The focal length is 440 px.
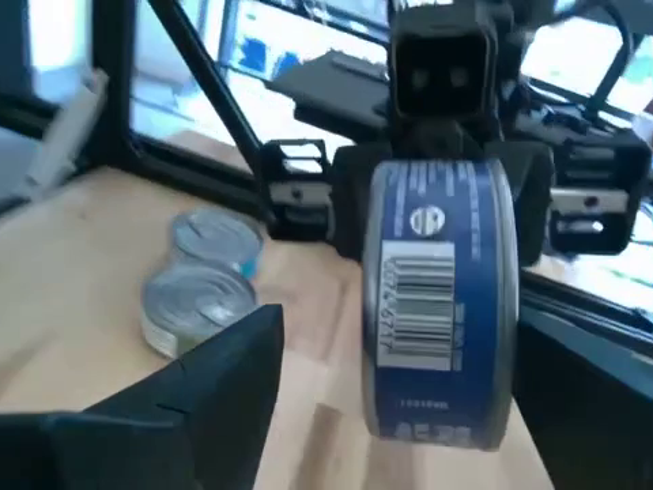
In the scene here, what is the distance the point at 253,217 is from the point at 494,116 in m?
0.36

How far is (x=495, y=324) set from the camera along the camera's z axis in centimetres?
8.8

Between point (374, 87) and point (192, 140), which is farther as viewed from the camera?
point (374, 87)

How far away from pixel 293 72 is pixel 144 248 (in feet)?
2.05

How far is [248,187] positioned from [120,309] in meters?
0.23

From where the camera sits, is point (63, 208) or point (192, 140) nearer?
point (63, 208)

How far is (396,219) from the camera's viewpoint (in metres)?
0.10

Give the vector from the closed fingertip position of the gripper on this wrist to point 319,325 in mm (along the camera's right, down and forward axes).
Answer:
(-24, 54, 292)

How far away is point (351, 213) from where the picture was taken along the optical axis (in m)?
0.20

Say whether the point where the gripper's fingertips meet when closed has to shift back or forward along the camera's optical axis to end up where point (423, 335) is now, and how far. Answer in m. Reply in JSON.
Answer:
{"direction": "back", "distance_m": 0.017}

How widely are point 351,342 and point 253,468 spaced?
1.027 ft

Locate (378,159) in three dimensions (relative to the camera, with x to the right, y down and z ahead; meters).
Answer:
(0.023, -0.038, 0.195)

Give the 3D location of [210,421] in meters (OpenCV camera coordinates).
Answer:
(-0.017, 0.026, 0.065)

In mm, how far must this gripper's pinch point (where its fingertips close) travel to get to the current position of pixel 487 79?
138

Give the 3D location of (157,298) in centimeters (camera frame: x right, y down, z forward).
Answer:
(-12.2, 3.9, 32.9)

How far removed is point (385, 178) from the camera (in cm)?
10.3

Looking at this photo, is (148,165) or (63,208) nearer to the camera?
(63,208)

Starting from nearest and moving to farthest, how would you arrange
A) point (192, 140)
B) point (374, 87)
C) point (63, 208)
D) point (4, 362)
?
point (4, 362), point (63, 208), point (192, 140), point (374, 87)

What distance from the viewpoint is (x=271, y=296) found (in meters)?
0.42

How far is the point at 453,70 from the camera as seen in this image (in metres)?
0.19

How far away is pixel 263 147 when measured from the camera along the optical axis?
0.22 m

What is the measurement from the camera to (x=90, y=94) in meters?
0.47

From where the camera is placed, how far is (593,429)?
6.8 cm

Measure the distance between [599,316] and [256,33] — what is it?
3.31 meters

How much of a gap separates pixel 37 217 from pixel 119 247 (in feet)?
0.27

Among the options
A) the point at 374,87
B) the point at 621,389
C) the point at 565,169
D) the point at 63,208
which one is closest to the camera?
the point at 621,389

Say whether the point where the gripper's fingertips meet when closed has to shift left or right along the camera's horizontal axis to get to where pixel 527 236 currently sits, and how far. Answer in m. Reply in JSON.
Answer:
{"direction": "right", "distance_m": 0.071}
